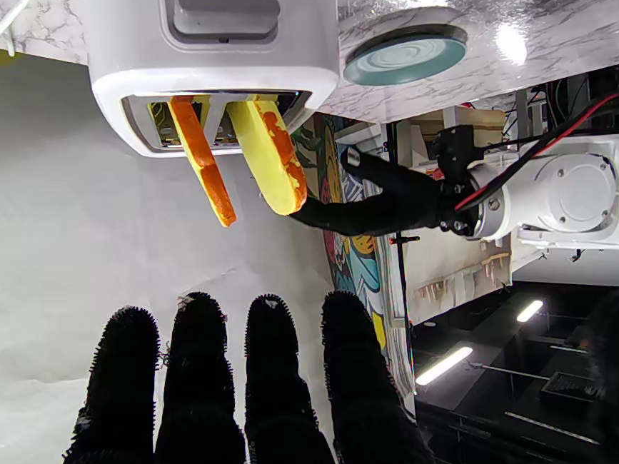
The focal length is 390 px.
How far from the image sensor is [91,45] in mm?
176

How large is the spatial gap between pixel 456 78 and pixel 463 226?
0.493 metres

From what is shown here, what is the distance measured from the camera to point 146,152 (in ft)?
1.123

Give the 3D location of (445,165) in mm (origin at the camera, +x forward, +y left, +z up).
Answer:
(415, -140, 69)

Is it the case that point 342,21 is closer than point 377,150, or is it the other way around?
point 342,21

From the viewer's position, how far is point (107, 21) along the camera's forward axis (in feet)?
0.547

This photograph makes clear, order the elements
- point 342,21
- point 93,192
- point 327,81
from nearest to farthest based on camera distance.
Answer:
point 327,81 < point 342,21 < point 93,192

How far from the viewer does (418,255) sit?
289.2 centimetres

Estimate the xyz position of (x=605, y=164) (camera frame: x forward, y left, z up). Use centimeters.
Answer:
(38.0, -27.7, 6.3)

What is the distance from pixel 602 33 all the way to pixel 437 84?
0.876ft

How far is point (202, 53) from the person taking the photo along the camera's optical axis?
173mm

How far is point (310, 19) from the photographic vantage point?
18.9 cm

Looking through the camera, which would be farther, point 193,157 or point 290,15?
point 193,157

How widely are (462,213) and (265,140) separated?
0.779 feet

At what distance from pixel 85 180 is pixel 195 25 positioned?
1.966 ft

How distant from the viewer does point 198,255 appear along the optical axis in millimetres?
810

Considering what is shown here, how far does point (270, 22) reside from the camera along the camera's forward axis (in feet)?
0.572

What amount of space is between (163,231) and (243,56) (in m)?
0.637

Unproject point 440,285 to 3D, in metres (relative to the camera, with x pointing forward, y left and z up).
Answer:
(3.084, -1.001, -0.411)

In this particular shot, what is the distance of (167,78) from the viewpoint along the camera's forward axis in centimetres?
17.6

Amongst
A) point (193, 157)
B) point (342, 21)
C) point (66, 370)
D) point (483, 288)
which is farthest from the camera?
point (483, 288)

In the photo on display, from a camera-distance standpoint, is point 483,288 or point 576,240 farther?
point 483,288

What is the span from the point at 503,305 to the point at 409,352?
193.23 inches
